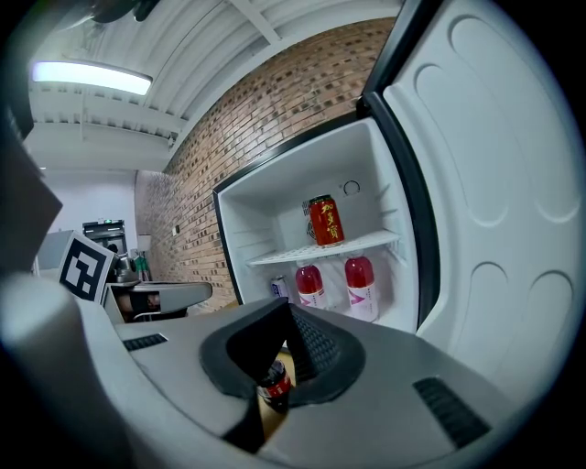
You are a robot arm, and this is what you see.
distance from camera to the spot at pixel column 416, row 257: 16 cm
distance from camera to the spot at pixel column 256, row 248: 40 cm
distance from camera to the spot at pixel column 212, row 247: 101 cm
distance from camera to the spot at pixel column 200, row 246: 111 cm
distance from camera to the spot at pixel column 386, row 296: 33 cm
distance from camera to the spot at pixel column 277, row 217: 49 cm
